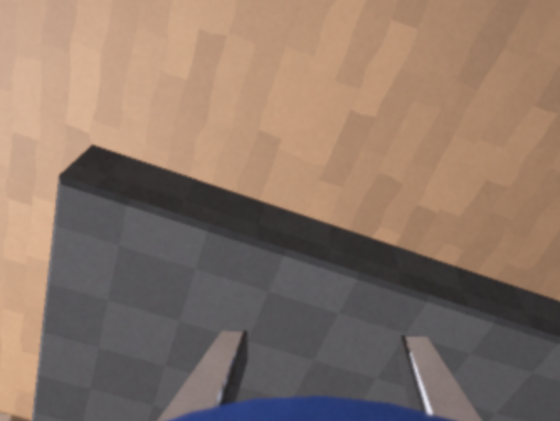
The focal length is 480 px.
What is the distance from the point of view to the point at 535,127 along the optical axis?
2.764ft

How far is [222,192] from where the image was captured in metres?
0.20

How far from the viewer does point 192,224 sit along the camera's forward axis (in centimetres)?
17.5

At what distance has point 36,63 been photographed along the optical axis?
0.89 metres

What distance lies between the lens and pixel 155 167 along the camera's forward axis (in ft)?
0.64
